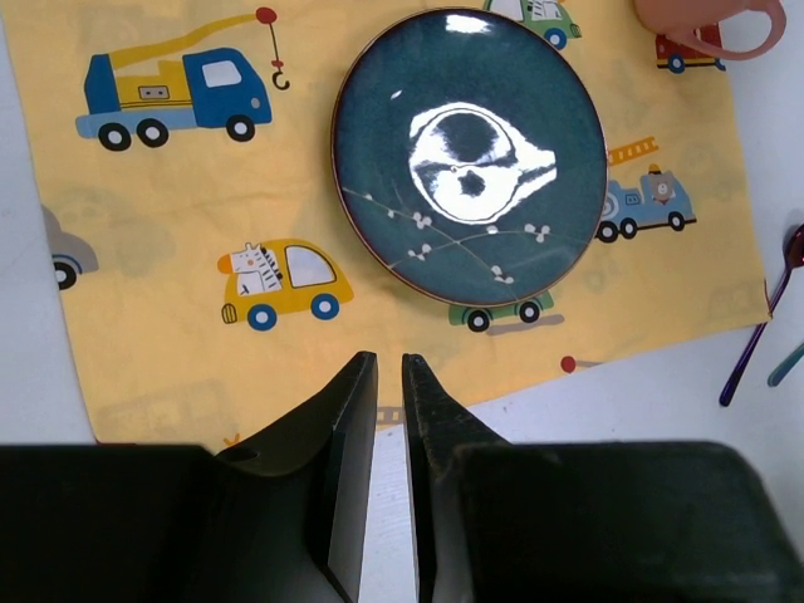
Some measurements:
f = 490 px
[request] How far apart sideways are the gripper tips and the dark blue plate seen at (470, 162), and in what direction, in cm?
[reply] Right by 5.5 centimetres.
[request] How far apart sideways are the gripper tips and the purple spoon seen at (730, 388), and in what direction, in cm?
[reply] Right by 30.5 centimetres.
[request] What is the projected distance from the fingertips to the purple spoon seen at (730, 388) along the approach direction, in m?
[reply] ~0.141 metres.
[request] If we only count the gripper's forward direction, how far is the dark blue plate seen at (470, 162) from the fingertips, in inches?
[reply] ~9.2 inches.
